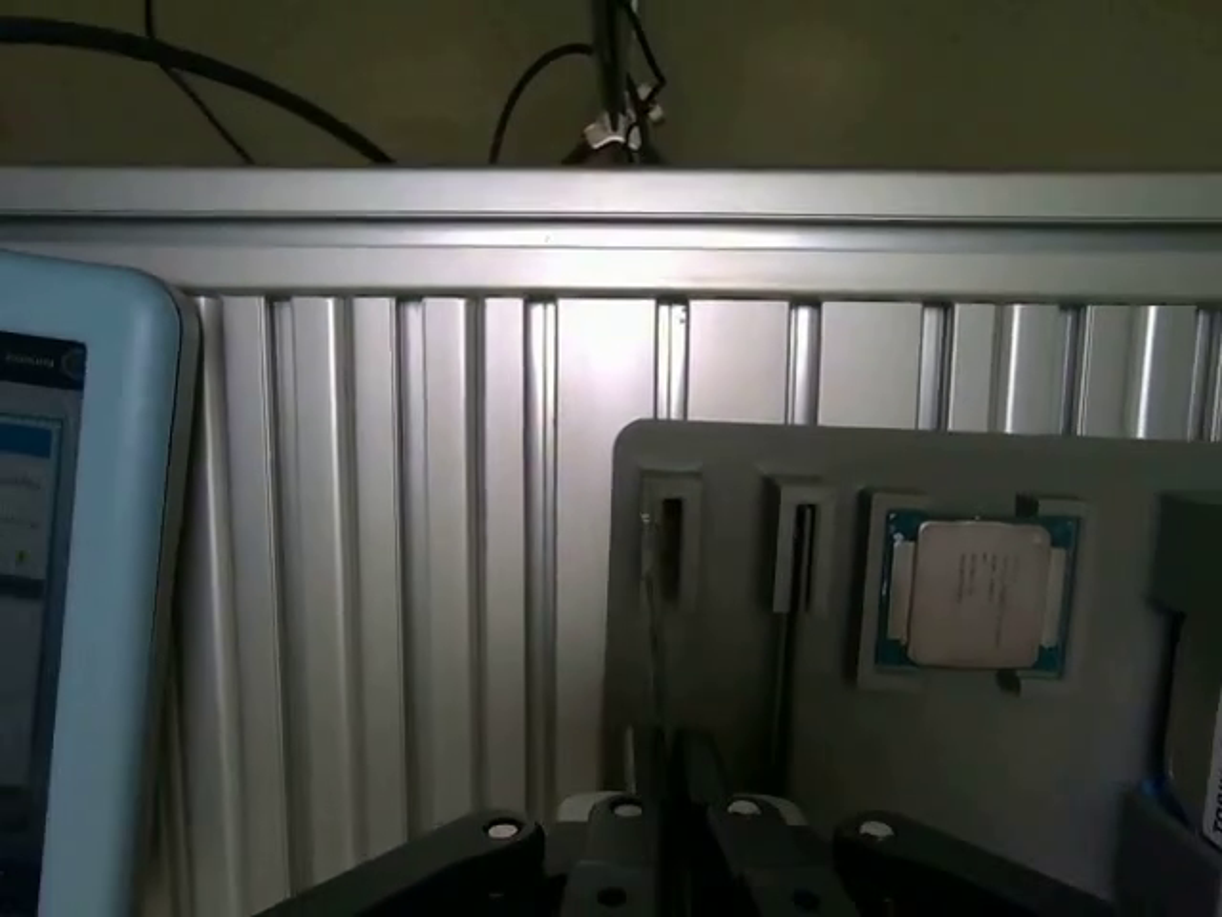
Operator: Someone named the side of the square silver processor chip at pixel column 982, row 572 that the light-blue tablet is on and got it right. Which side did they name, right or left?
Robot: Left.
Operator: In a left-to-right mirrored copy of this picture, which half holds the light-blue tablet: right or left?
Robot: Right.
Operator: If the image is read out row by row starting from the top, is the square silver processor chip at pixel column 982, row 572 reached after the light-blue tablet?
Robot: Yes.
